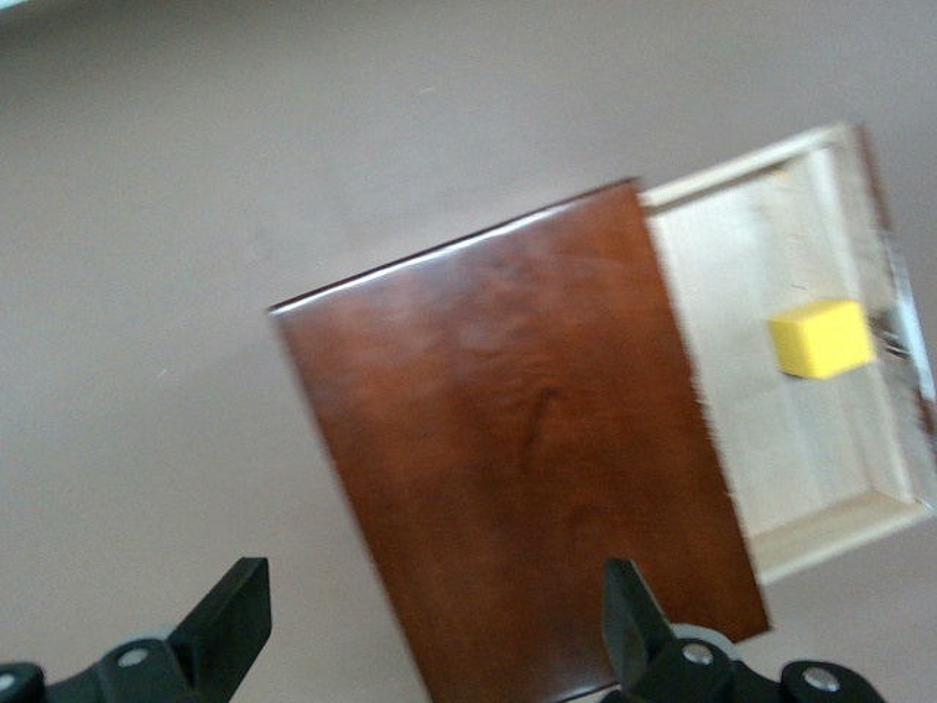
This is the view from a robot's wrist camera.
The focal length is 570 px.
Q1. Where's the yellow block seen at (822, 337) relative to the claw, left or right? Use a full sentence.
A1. From the hand's current position, the yellow block seen at (822, 337) is to the right.

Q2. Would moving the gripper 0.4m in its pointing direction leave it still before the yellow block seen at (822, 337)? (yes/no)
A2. no

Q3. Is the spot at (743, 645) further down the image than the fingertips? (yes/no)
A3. Yes.

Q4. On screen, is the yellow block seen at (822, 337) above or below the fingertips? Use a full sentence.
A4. The yellow block seen at (822, 337) appears above the fingertips in the picture.

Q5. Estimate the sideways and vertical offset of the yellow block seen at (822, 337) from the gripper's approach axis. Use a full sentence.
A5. To line the gripper up with the yellow block seen at (822, 337) in its own frame, it should move 0.280m to the right and 0.054m up.

